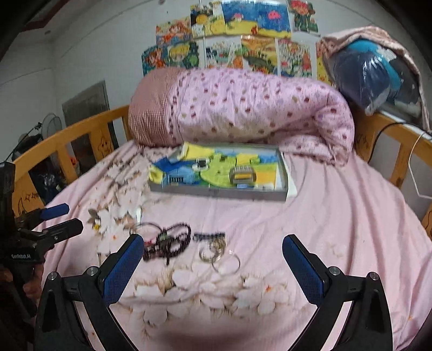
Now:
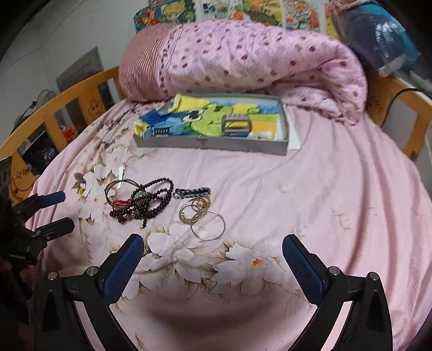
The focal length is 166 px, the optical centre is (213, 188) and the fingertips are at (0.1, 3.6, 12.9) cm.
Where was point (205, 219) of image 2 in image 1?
[222, 258]
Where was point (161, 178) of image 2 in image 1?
[180, 224]
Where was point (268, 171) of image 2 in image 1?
[272, 217]
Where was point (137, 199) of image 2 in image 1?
[160, 241]
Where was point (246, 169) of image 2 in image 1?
[254, 216]
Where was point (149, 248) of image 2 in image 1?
[174, 283]
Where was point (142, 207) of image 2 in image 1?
[166, 248]
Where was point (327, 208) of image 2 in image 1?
[322, 242]
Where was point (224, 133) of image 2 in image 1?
[232, 184]
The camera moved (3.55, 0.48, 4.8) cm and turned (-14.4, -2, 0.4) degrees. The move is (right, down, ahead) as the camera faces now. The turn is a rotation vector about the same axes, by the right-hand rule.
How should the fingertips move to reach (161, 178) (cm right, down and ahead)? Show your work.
Same point in image 1: (180, 224)
Lens distortion: small
With the camera's turn undone = (180, 224) rotated by (14.4, 2, -0.4) degrees = (187, 182)
Disparity in x = 187 - 161 = 26 px
Pixels from centre = 187 - 213 = -26 px
Depth = (focal length * move right - pixels from centre * move ahead) / disparity = (166 * 3.55 - (-26) * 4.8) / 26 = (589.3 - (-124.8)) / 26 = 714.1 / 26 = 27.5 cm
Right of the camera: about -8.8 cm
Down from the camera: about -1.6 cm
From the fingertips = (right, down, depth) - fingertips = (-8.8, -1.6, 27.5) - (0.1, 3.6, 12.9) = (-8.9, -5.2, 14.6) cm
Would closing now pinch that exact spot? no
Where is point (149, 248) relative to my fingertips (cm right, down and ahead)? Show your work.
Same point in image 1: (174, 283)
Lens distortion: noticeable, but triangulation still works here
With the camera's turn undone = (174, 283) rotated by (14.4, 2, -0.4) degrees = (184, 233)
Disparity in x = 184 - 149 = 35 px
Pixels from centre = 184 - 213 = -29 px
Depth = (focal length * move right - pixels from centre * move ahead) / disparity = (166 * 3.55 - (-29) * 4.8) / 35 = (589.3 - (-139.2)) / 35 = 728.5 / 35 = 20.8 cm
Right of the camera: about -8.9 cm
Down from the camera: about 8.4 cm
From the fingertips = (right, down, depth) - fingertips = (-8.9, 8.4, 20.8) - (0.1, 3.6, 12.9) = (-9.0, 4.8, 7.9) cm
Would closing now pinch that exact spot? no
